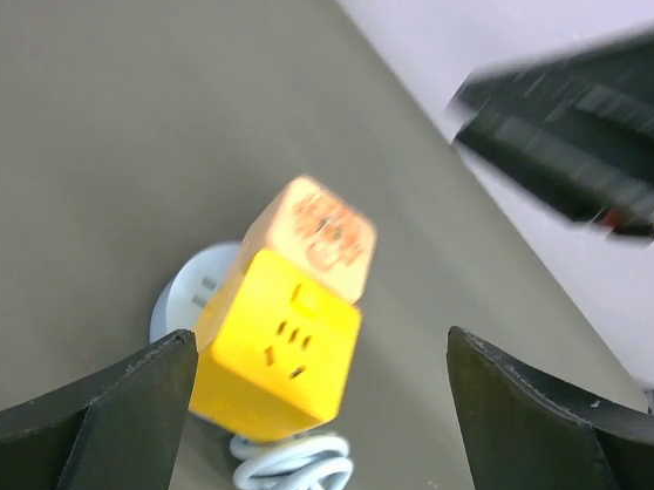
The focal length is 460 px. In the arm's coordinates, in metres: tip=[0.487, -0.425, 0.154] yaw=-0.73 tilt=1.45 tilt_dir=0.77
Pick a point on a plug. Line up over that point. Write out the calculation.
Plug: at (276, 332)
Going straight down, the gripper lands at: (264, 374)
Error right in the image ≈ 0.003 m
Error up in the image ≈ 0.018 m
Image right, in the arm's axes = (cos(yaw), sin(yaw)) = (cos(-0.73), sin(-0.73)) = (0.745, -0.667)
Image up, in the arm's axes = (-sin(yaw), cos(yaw)) = (0.667, 0.745)
Move = error right × image right + error up × image up = 0.003 × (0.745, -0.667) + 0.018 × (0.667, 0.745) = (0.014, 0.011) m
Target = tip + move = (0.487, -0.425) + (0.014, 0.011) = (0.501, -0.414) m
Distance to move = √(0.014² + 0.011²) = 0.018 m
Lined up already (within 0.02 m)? 0.018 < 0.02, so yes
